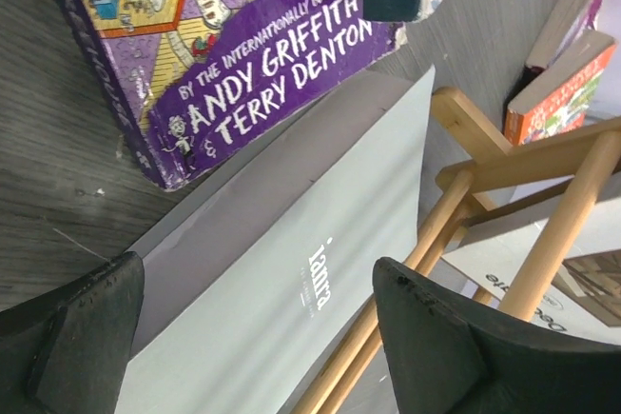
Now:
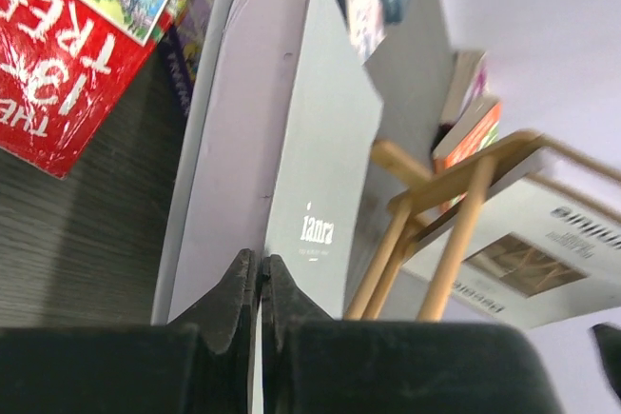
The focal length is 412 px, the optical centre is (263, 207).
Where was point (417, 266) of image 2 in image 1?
[464, 259]
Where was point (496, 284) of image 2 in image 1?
[570, 302]
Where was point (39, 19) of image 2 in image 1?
out of view
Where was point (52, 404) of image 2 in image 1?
on the gripper
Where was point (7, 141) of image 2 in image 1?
out of view
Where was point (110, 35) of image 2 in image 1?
out of view
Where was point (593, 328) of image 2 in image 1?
out of view
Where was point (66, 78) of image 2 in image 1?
out of view
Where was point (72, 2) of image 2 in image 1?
out of view
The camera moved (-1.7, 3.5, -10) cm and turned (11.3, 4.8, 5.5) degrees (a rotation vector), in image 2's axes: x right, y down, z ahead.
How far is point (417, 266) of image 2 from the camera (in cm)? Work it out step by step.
Match in image 1: (464, 259)
Lens distortion: small
With the camera's turn undone = (464, 259) rotated by (-11.3, -4.8, -5.5) degrees = (438, 323)
Parallax in y = 323 − 266 = 57 px
Pixels from centre = 323 − 207 = 116 px
Depth = (focal length × move down − pixels from centre × move ahead) ÷ parallax = (412 × 3.5 − 116 × (-10)) ÷ 57 = (1442 − (-1160)) ÷ 57 = 2602 ÷ 57 = 45.6 cm
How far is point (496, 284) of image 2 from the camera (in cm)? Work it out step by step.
Match in image 1: (570, 302)
Lens distortion: small
With the camera's turn undone = (570, 302) rotated by (-11.3, -4.8, -5.5) degrees = (546, 355)
Parallax in y = 355 − 284 = 71 px
Pixels from centre = 355 − 207 = 148 px
Depth = (focal length × move down − pixels from centre × move ahead) ÷ parallax = (412 × 3.5 − 148 × (-10)) ÷ 71 = (1442 − (-1480)) ÷ 71 = 2922 ÷ 71 = 41.2 cm
